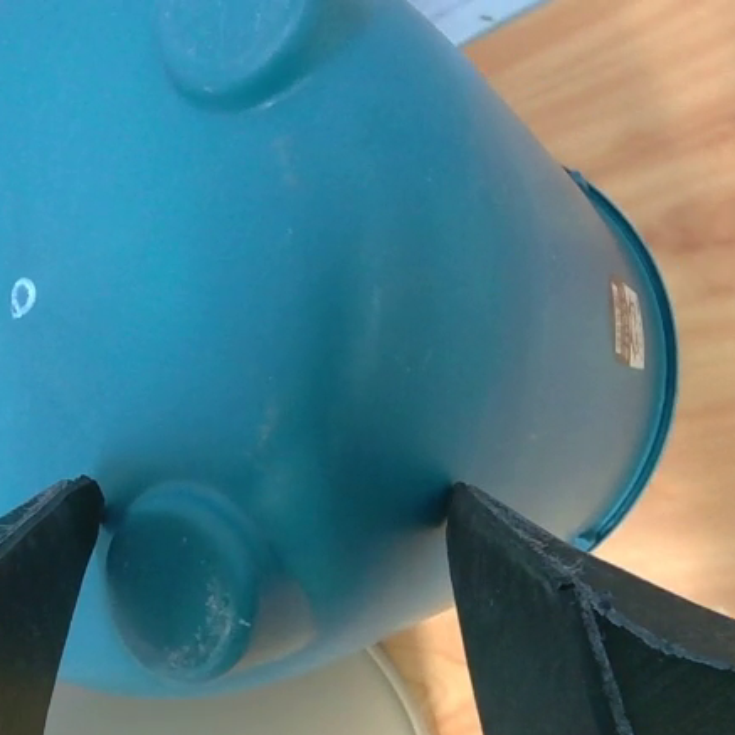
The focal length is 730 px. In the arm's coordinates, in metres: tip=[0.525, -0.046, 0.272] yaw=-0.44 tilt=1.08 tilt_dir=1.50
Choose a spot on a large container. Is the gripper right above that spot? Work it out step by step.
Large container: pixel (251, 290)
Spot straight below the gripper: (265, 495)
Error right in the picture: about 0.011 m
Error up in the picture: about 0.037 m
Picture right, in the arm's axes = (cos(yaw), sin(yaw)) = (cos(-0.44), sin(-0.44)) = (0.905, -0.426)
Picture up, in the arm's axes = (-sin(yaw), cos(yaw)) = (0.426, 0.905)
Move = error right * picture right + error up * picture up = 0.011 * (0.905, -0.426) + 0.037 * (0.426, 0.905) = (0.026, 0.029) m
New position = tip + move = (0.525, -0.046) + (0.026, 0.029) = (0.551, -0.017) m
Distance to move = sqrt(0.026^2 + 0.029^2) = 0.039 m
Lined up (within 0.02 m)? 0.039 >= 0.02, so no
